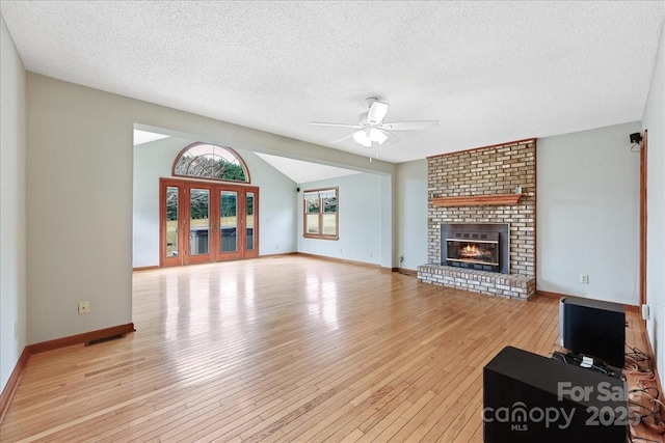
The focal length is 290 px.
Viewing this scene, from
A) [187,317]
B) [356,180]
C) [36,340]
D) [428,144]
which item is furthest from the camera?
[356,180]

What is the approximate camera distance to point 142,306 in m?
3.96

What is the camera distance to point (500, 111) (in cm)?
345

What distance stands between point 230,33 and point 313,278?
15.0 feet

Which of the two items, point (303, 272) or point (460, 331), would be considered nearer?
point (460, 331)

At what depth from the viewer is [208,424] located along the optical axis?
1.72 meters

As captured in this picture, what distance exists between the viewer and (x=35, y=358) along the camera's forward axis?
2488mm

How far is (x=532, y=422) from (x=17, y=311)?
138 inches

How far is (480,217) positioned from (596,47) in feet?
11.1

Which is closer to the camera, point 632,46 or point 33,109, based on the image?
point 632,46

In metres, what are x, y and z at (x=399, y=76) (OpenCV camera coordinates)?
(0.59, -1.29, 2.59)

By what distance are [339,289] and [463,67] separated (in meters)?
3.64

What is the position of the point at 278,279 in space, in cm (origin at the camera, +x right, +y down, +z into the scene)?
(-106, 115, 577)

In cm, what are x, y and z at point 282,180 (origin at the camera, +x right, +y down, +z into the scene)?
(-161, -133, 933)

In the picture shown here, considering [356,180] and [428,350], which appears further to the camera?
[356,180]

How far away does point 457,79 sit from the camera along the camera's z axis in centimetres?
265

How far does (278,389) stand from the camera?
207 centimetres

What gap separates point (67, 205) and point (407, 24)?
10.8 ft

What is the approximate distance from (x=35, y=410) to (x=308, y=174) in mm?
7533

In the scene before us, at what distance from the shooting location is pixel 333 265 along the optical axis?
7.66 meters

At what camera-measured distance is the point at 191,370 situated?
7.67 ft

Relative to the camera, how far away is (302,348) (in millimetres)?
2736

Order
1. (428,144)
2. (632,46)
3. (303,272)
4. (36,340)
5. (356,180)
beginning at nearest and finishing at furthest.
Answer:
(632,46) < (36,340) < (428,144) < (303,272) < (356,180)
